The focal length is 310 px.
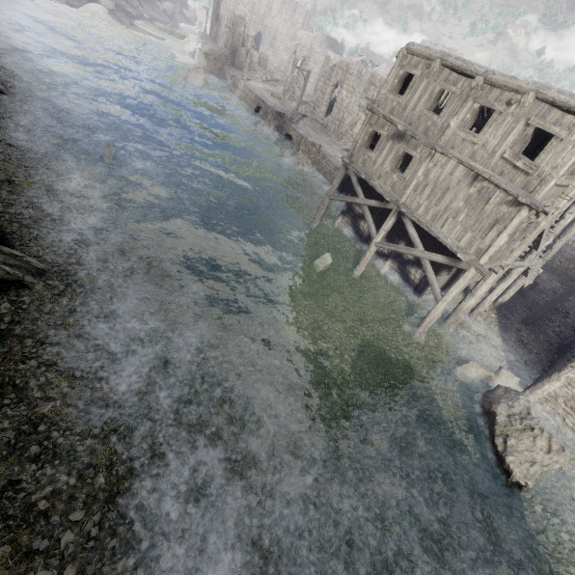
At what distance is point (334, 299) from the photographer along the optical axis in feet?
50.0

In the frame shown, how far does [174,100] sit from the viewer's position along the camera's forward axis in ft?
101

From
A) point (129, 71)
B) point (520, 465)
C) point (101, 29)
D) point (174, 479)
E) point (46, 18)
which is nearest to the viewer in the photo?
point (174, 479)

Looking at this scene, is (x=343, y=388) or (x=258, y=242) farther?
(x=258, y=242)

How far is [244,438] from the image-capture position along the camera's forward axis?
8.85 meters

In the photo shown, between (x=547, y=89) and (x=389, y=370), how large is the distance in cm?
1134

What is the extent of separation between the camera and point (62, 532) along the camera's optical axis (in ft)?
19.6

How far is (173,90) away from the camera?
3321 centimetres

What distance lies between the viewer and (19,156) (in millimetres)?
14480

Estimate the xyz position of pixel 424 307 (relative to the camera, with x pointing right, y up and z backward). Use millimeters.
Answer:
(7492, -1064, -16768)

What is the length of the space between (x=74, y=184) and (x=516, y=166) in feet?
61.5

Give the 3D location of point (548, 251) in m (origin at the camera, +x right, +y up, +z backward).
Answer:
(13.53, 1.89, -15.65)

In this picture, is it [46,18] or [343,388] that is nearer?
[343,388]

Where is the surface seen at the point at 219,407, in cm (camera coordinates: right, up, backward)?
(-200, -354, -927)

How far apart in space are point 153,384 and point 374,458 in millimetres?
7045

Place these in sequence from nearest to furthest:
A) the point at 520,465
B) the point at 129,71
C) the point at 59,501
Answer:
the point at 59,501, the point at 520,465, the point at 129,71

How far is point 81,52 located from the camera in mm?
31911

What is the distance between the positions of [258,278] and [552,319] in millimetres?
17034

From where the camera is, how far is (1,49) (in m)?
23.3

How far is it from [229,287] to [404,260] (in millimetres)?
10086

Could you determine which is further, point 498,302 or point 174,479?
point 498,302

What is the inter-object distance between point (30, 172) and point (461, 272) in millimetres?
22005

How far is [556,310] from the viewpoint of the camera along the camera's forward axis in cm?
1817
